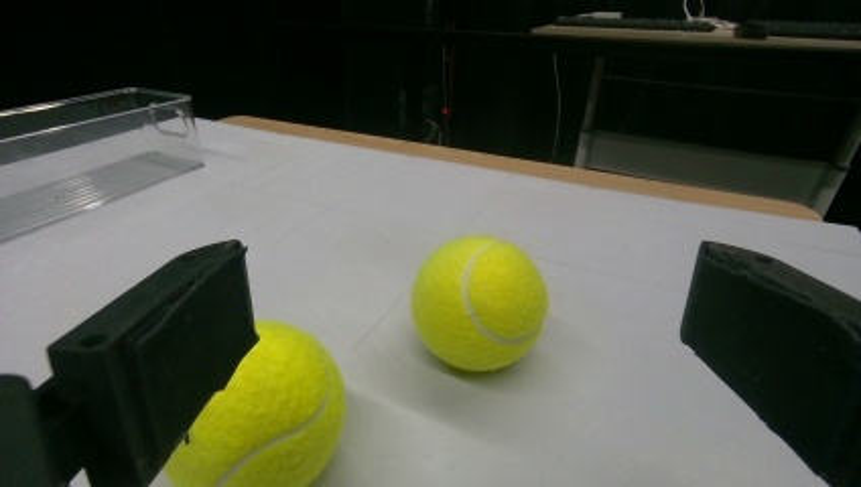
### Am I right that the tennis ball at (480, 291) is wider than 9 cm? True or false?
False

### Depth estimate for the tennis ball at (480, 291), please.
About 18.9 cm

